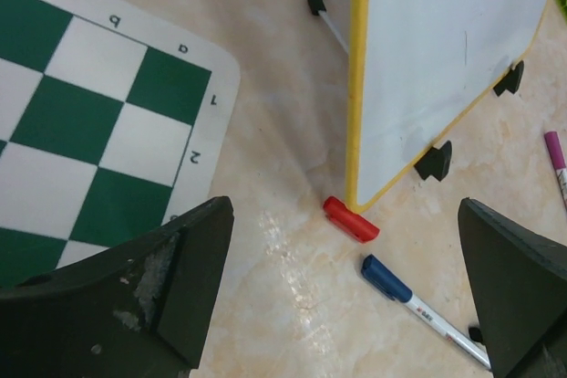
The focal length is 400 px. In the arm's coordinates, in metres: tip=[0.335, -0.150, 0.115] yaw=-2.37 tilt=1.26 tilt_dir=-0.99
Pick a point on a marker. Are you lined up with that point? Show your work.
Marker: at (376, 273)
Where the gripper would land, going straight down: (255, 240)
Gap right in the picture ≈ 0.082 m
Gap up in the picture ≈ -0.017 m
Picture right, in the arm's axes = (cos(yaw), sin(yaw)) = (cos(-2.37), sin(-2.37)) = (-0.717, -0.697)
Picture up, in the arm's axes = (-sin(yaw), cos(yaw)) = (0.697, -0.717)
Move = gap right · picture right + gap up · picture up = 0.082 · (-0.717, -0.697) + (-0.017) · (0.697, -0.717) = (-0.071, -0.045) m
Target = tip + move = (0.335, -0.150) + (-0.071, -0.045) = (0.264, -0.195) m
Distance to move = √((-0.071)² + (-0.045)²) = 0.084 m
Lined up (within 0.02 m)? 0.084 ≥ 0.02, so no
